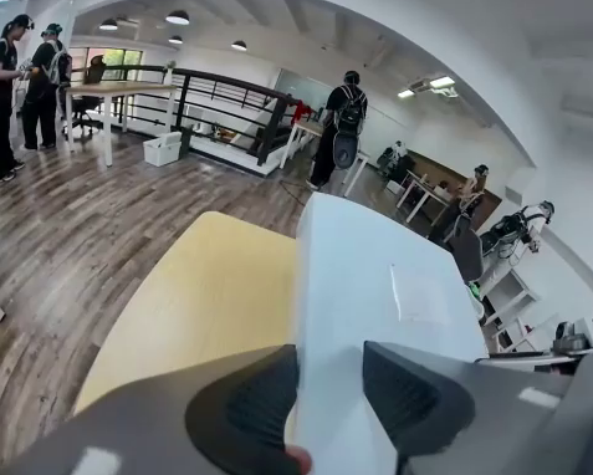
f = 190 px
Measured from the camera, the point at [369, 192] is 4.0 metres away.
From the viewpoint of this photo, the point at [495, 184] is 2.4 metres away.
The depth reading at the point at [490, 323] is 1.7 metres.
